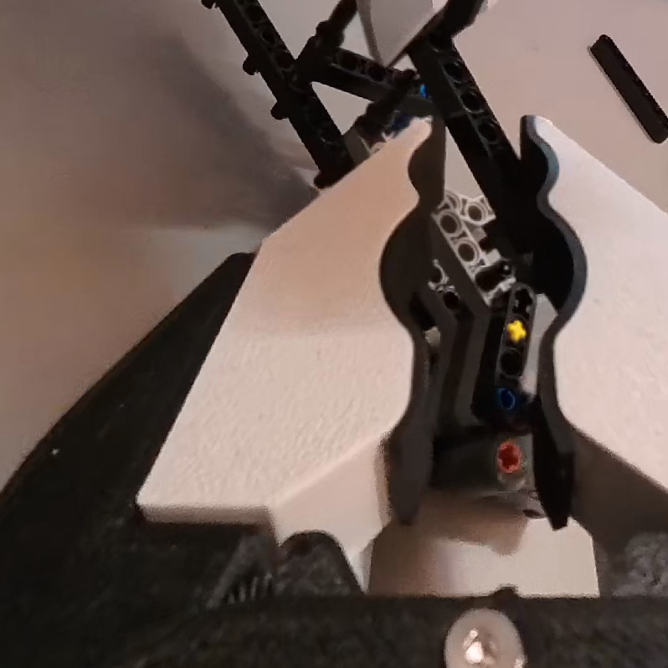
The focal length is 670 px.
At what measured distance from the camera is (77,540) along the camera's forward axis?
72 mm

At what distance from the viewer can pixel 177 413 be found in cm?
8.0

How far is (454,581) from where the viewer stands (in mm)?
169

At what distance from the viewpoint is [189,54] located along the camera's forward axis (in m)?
0.20

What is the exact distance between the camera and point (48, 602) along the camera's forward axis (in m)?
0.07

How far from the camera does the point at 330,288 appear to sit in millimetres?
91

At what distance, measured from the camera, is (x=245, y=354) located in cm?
8.5

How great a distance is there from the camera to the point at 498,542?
17.4 centimetres

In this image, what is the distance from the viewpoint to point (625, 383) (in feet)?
0.24
